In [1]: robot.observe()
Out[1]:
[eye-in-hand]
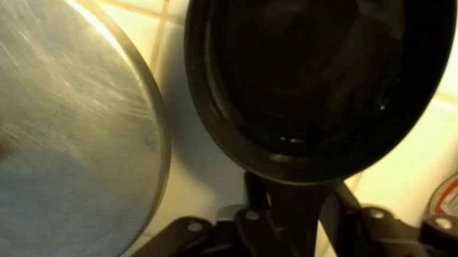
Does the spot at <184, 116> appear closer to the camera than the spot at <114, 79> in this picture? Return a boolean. False
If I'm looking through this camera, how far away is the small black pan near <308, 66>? Around 0.162 m.
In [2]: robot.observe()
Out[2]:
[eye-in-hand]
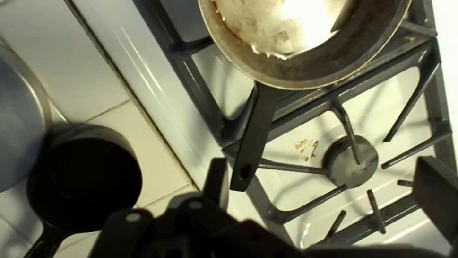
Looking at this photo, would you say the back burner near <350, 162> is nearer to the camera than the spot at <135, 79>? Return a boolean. False
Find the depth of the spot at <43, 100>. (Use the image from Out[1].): 0.156 m from the camera.
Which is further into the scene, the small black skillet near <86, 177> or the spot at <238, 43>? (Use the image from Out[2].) The small black skillet near <86, 177> lies farther out.
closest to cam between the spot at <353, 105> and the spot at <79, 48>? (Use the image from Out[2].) the spot at <79, 48>
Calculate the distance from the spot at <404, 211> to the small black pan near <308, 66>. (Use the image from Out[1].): Roughly 0.102 m in a straight line.
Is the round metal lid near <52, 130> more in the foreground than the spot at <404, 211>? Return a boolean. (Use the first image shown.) True
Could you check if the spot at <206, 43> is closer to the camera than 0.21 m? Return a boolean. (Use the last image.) False
